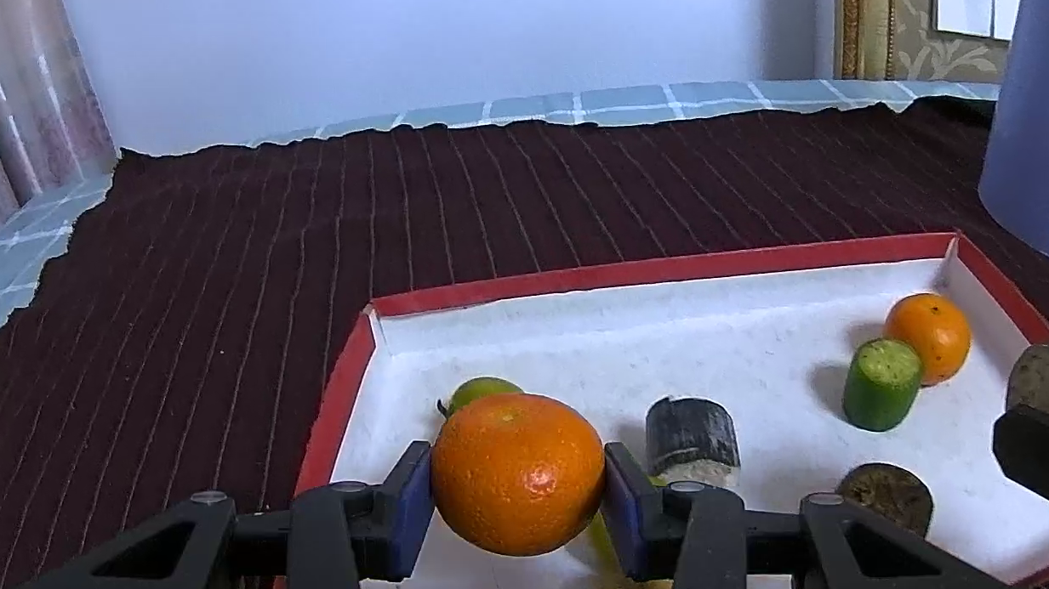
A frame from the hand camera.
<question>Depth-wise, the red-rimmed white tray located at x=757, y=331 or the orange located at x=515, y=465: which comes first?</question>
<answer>The orange.</answer>
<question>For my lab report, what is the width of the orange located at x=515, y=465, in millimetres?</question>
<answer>37 mm.</answer>
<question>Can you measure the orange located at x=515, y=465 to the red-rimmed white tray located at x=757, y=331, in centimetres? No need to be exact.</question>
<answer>20 cm.</answer>
